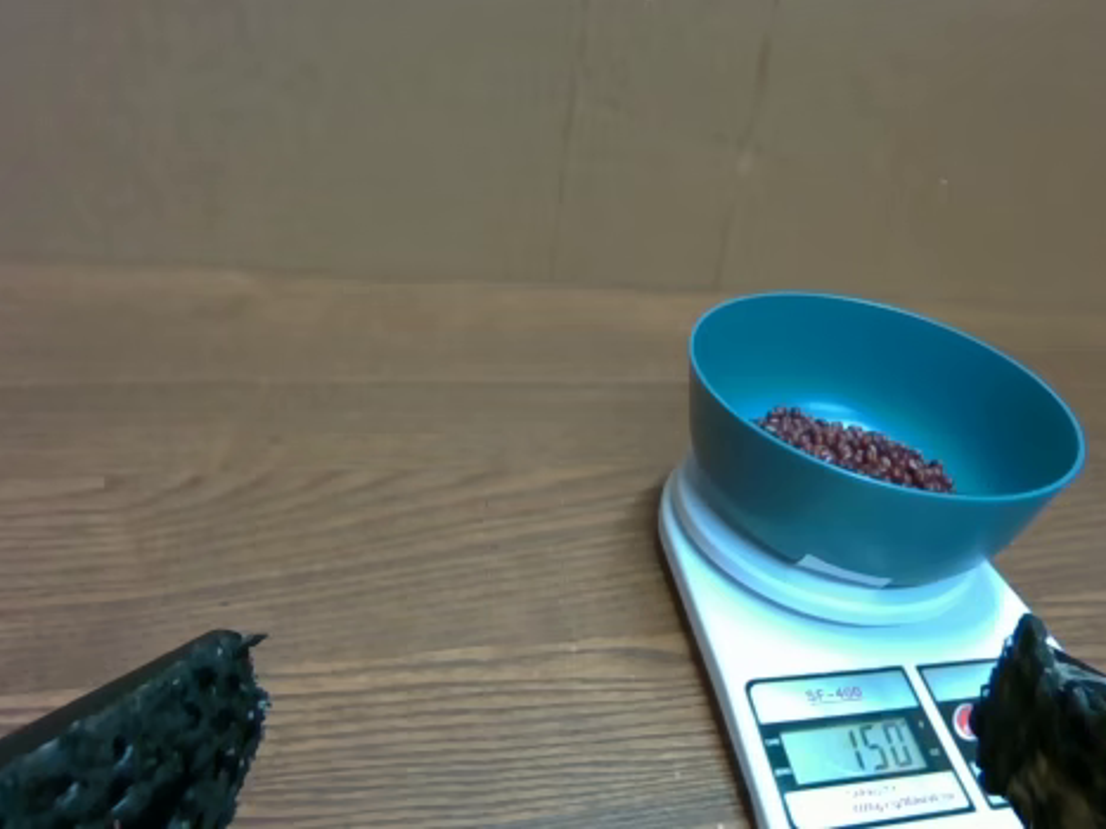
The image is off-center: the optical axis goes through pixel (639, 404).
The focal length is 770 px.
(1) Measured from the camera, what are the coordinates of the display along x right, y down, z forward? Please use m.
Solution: (0.076, 0.121, 0.269)
